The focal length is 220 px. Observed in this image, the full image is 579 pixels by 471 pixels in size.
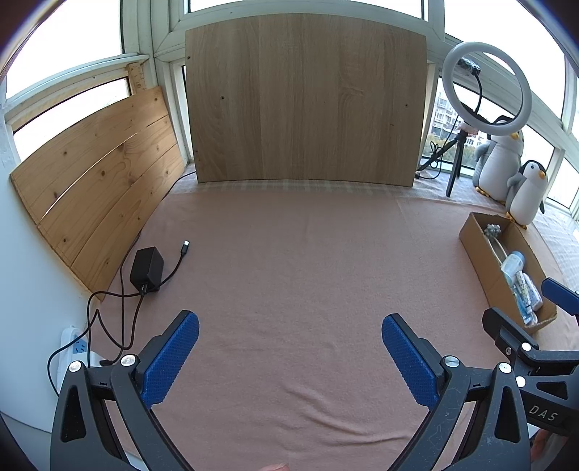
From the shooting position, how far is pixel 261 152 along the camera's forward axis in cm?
47.7

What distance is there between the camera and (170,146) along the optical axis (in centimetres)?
49.4

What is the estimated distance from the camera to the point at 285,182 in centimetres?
50.5

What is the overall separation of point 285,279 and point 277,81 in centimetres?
40.1

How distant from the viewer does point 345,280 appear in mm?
319

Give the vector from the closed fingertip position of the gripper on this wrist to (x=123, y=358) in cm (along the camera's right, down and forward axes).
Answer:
(-6.4, 0.9, -7.0)

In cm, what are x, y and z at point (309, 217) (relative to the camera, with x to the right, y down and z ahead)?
(3.5, -5.5, 41.8)

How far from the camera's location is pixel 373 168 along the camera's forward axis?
48.3 cm

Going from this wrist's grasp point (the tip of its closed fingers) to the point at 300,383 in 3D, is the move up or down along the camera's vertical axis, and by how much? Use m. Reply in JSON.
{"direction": "down", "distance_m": 0.122}

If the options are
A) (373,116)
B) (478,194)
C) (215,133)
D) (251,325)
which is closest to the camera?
(251,325)

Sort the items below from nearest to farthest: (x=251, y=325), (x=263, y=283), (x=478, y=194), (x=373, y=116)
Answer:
(x=251, y=325) → (x=263, y=283) → (x=373, y=116) → (x=478, y=194)

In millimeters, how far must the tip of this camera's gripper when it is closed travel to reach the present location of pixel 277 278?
196

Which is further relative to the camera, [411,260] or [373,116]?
[373,116]

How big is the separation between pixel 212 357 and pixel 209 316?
0.06m

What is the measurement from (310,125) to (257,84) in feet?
0.49

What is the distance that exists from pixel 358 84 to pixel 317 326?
0.47 metres

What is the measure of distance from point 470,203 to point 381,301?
18.45 inches

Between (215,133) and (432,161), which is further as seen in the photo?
(432,161)

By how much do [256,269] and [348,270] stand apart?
0.461 feet

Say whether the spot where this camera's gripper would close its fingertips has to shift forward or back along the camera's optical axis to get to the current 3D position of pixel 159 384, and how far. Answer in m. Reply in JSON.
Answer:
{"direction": "back", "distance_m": 0.069}

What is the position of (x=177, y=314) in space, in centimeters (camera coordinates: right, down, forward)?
(-16.3, 9.7, 28.2)

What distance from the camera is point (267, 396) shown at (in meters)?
0.21

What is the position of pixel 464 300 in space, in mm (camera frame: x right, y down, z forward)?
(287, 89, 278)

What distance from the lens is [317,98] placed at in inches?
15.64

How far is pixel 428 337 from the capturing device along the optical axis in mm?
248

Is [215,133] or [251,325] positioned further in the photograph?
[215,133]

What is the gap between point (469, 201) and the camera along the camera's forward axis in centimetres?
47.7
